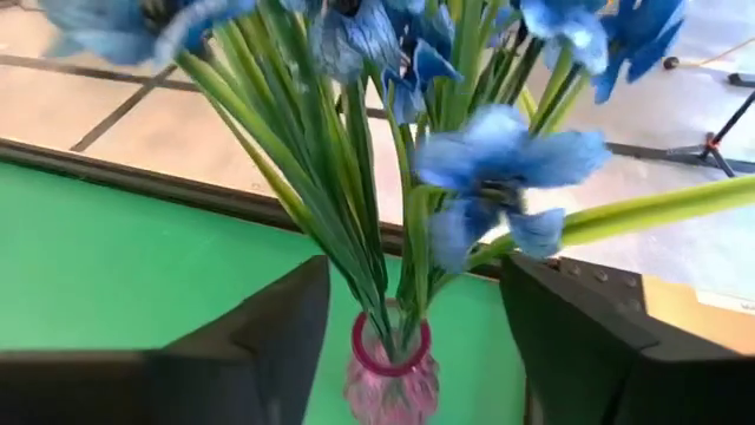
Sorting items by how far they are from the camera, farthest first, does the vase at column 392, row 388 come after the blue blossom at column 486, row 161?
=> no
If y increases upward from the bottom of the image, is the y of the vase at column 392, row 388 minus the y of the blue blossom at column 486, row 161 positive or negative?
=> negative
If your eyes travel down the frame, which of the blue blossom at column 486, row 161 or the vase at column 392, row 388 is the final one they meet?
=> the vase
